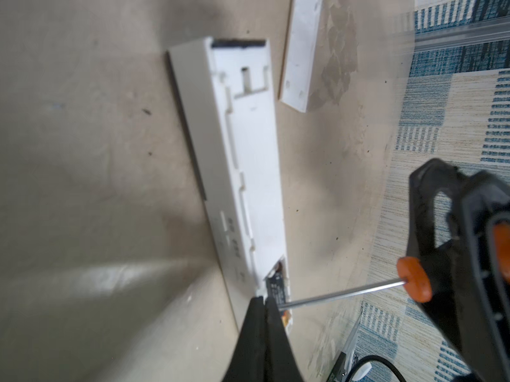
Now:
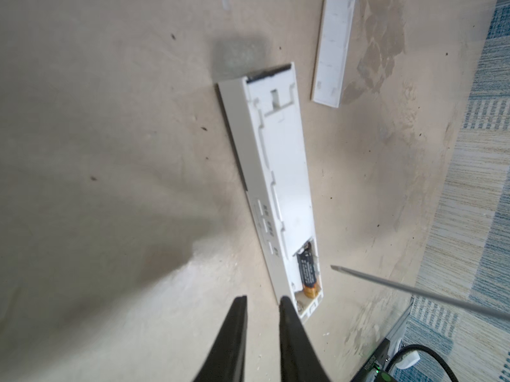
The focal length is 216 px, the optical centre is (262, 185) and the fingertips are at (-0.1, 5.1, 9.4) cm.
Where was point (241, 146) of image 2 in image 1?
[199, 139]
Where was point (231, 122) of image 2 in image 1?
[186, 105]
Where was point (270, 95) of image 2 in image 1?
[240, 74]
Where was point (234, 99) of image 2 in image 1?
[192, 72]
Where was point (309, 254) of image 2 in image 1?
[280, 276]
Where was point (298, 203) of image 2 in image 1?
[269, 215]
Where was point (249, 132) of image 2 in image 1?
[212, 117]
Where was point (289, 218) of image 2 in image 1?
[259, 234]
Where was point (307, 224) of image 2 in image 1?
[279, 241]
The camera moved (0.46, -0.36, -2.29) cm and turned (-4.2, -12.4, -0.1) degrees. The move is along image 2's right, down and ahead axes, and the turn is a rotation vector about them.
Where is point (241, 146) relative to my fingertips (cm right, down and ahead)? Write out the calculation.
Match in image 1: (199, 139)
Lens distortion: small
With the camera's turn undone = (199, 139) rotated by (4.2, 12.4, 0.1) degrees = (247, 124)
Disparity in y = 124 - 146 = -22 px
Pixels from centre = 124 - 185 = -61 px
Depth = (focal length × move down - pixels from centre × move ahead) / disparity = (216 × (-0.36) - (-61) × (-2.29)) / (-22) = (-77.76 - 139.69) / (-22) = -217.45 / (-22) = 9.9 cm
Right of the camera = (x - centre x) × depth / focal length = (241 - 262) × 9.9 / 216 = -1.0 cm
Down from the camera = (y - centre y) × depth / focal length = (146 - 185) × 9.9 / 216 = -1.8 cm
From the fingertips = (right, down, depth) - fingertips = (-1.0, -1.8, 9.9) - (-0.1, 5.1, 9.4) = (-0.9, -6.9, 0.5) cm
Between the fingers? no
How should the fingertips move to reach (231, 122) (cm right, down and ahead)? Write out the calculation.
Match in image 1: (186, 105)
Lens distortion: small
With the camera's turn undone = (186, 105) rotated by (4.2, 12.4, 0.1) degrees = (234, 91)
Disparity in y = 91 - 122 = -31 px
Pixels from centre = 91 - 185 = -94 px
Depth = (focal length × move down - pixels from centre × move ahead) / disparity = (216 × (-0.36) - (-94) × (-2.29)) / (-31) = (-77.76 - 215.26) / (-31) = -293.02 / (-31) = 9.5 cm
Right of the camera ≈ -1.4 cm
Down from the camera ≈ -2.6 cm
From the fingertips = (right, down, depth) - fingertips = (-1.4, -2.6, 9.5) - (-0.1, 5.1, 9.4) = (-1.3, -7.7, 0.1) cm
Between the fingers? no
